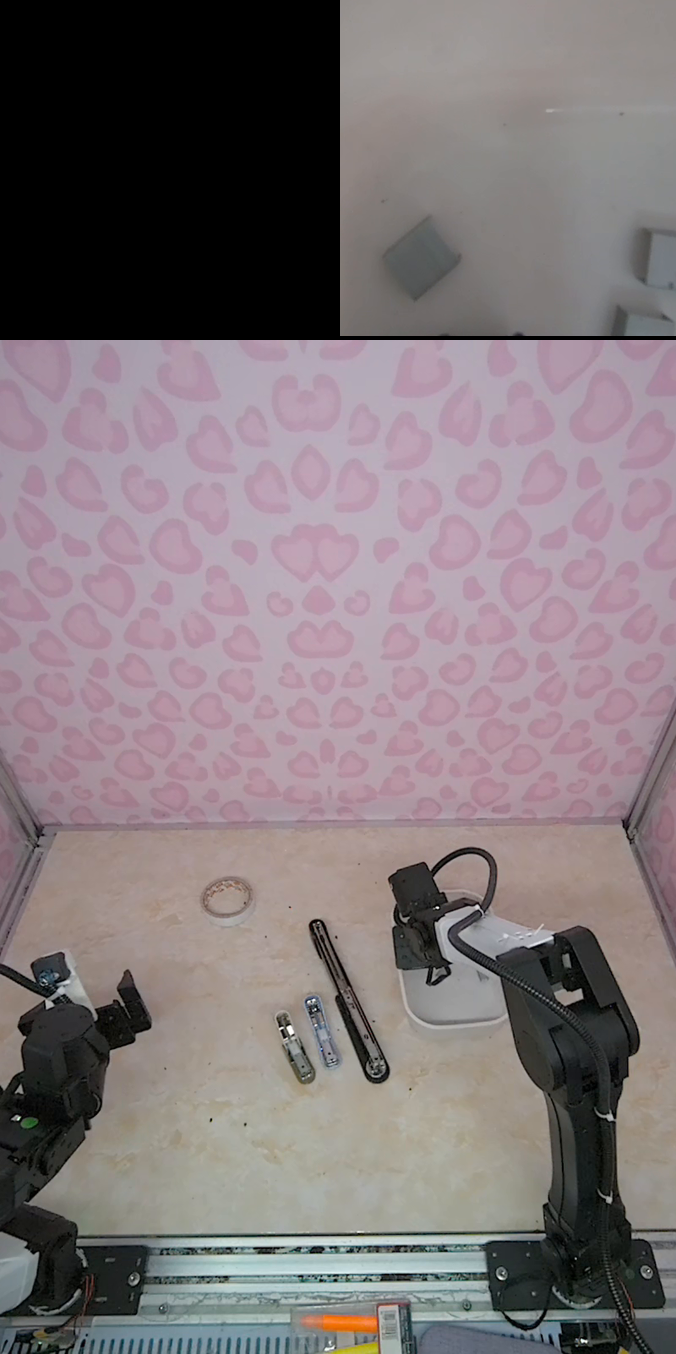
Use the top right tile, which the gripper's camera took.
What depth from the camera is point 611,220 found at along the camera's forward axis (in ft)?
0.336

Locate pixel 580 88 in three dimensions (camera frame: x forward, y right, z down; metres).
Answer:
(0.099, 0.018, -0.019)

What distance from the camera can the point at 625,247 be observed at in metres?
0.103

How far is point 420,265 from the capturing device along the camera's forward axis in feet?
0.303

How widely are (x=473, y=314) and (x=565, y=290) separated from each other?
0.94 inches

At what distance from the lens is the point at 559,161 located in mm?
99

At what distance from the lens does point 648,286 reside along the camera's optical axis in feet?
0.341

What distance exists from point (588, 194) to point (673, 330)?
1.50 inches

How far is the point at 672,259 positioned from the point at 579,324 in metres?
0.028

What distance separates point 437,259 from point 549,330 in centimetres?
3.4

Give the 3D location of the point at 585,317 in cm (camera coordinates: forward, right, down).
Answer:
(10.3, 1.9, 3.5)

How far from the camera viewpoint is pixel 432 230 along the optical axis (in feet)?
0.303

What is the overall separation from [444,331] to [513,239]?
2.8 cm

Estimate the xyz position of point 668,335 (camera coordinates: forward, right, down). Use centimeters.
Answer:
(10.3, 4.0, 3.9)

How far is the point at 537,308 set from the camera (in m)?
0.101

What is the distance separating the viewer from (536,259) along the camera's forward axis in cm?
10.0

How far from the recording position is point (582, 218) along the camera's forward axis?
0.101 meters

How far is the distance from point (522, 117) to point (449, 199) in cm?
2.7
